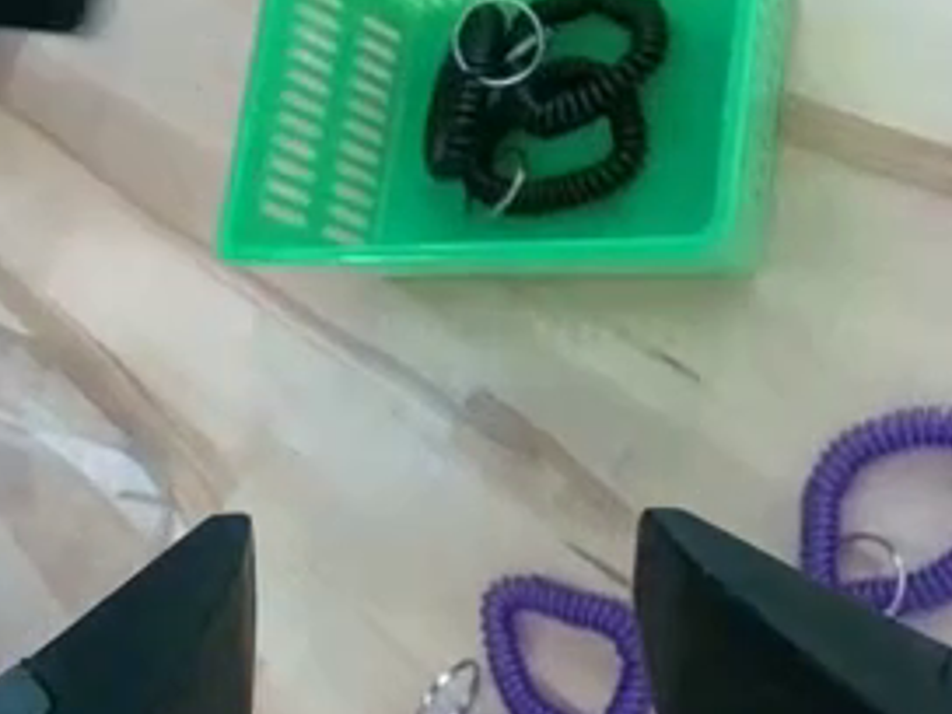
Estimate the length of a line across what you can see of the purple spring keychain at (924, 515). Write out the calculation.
Real span ≈ 4.5 cm
Endpoints: (924, 407), (924, 610)
Span in the image = 610 - 407 = 203 px
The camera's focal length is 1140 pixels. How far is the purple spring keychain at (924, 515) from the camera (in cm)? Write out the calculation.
Distance = focal length * real span / span in the image = 1140 * 4.5 / 203 = 25.3 cm
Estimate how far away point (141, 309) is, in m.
0.44
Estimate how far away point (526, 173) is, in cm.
33.2
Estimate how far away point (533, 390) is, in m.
0.32
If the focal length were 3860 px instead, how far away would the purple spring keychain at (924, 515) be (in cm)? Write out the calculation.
Distance = focal length * real span / span in the image = 3860 * 4.5 / 203 = 85.6 cm
